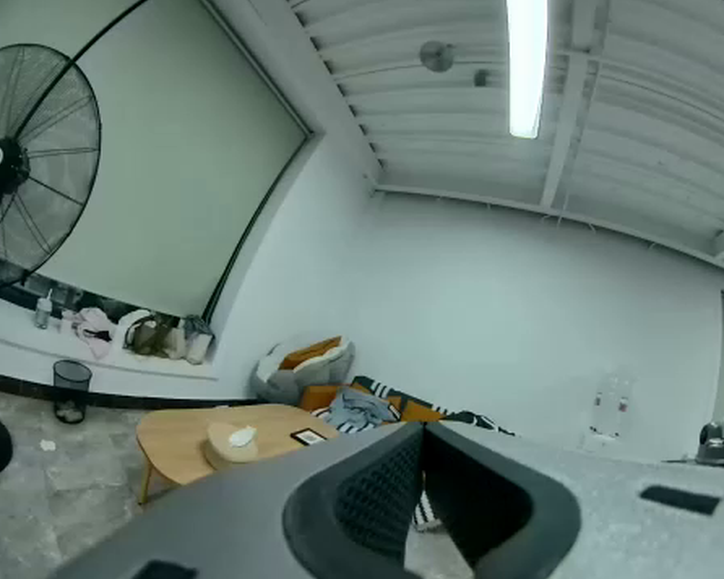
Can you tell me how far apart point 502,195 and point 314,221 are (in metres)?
1.729

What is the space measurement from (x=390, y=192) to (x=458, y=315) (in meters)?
1.642

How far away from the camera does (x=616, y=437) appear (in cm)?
101.8

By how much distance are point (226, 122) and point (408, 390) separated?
8.235 feet

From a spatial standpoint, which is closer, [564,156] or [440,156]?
[564,156]

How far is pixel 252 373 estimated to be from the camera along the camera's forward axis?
80.32 inches

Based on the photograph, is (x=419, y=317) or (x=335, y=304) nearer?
(x=419, y=317)

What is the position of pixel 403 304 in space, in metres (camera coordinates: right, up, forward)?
(0.375, -0.133, 2.224)

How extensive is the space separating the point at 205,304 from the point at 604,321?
10.475 ft

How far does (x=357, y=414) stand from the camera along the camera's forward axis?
1673 mm

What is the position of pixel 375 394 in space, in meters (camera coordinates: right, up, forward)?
(0.097, -0.908, 2.011)

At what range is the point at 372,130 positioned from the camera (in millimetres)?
2172

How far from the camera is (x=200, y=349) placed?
1.638 metres

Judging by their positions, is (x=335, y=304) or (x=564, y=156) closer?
(x=564, y=156)

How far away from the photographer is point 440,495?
0.083 metres

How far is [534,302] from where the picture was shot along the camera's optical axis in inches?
66.23

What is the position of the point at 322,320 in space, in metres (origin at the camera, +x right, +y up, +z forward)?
(-0.415, -0.316, 2.568)

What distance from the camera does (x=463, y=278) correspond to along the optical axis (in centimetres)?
203.7

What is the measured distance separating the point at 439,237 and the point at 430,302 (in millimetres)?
660

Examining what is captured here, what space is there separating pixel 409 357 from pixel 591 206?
210.4 cm

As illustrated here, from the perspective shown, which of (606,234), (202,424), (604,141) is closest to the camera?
(202,424)

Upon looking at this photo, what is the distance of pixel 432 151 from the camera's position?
81.31 inches

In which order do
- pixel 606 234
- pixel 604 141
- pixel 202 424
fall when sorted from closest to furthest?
pixel 202 424 < pixel 604 141 < pixel 606 234
